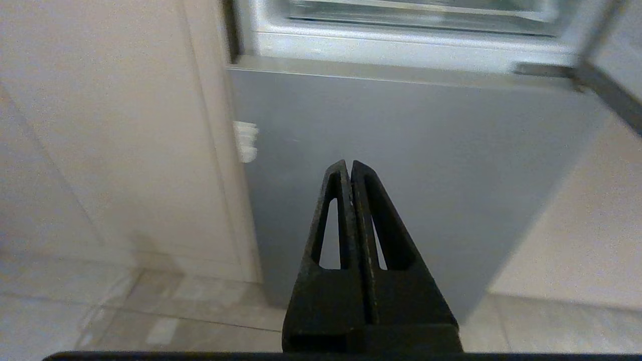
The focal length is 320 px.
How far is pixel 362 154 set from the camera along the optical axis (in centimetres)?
64.7

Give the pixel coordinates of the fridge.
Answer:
[402, 165]
